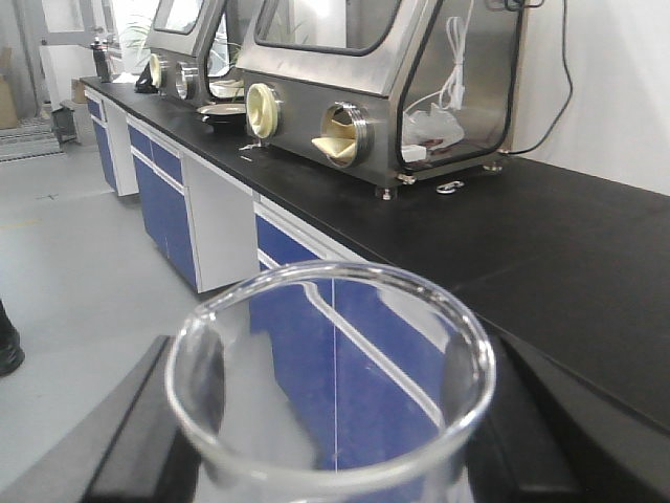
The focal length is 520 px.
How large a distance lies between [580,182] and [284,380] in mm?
1291

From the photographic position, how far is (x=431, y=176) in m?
1.233

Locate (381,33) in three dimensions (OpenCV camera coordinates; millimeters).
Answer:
(92, -416, 1070)

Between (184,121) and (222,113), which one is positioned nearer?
(222,113)

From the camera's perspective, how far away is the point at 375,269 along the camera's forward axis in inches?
5.06

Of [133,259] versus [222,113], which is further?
[133,259]

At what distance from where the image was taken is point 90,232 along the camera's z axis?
9.681ft

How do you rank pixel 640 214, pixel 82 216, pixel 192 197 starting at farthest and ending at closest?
pixel 82 216, pixel 192 197, pixel 640 214

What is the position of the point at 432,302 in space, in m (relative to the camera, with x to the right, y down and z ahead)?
(0.022, 0.015, 0.120)

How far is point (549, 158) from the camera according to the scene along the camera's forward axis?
1411 mm

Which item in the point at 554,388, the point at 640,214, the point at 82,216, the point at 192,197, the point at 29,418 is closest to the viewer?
the point at 554,388

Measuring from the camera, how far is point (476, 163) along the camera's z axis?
131.8 cm

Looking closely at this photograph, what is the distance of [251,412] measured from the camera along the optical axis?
11.6 centimetres

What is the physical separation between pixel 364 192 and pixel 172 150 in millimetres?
1024

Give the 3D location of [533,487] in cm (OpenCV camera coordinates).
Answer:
(2.8, 3.6, 7.5)

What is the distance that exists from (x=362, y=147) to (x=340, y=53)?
22.1cm

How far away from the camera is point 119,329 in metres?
2.053

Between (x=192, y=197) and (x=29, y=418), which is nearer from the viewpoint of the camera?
(x=29, y=418)

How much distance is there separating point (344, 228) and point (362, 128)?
24.2cm

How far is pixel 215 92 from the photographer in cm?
219.8

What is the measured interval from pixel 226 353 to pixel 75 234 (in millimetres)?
3152

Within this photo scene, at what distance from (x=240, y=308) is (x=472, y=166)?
4.140 ft

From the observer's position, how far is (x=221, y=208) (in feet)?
6.726
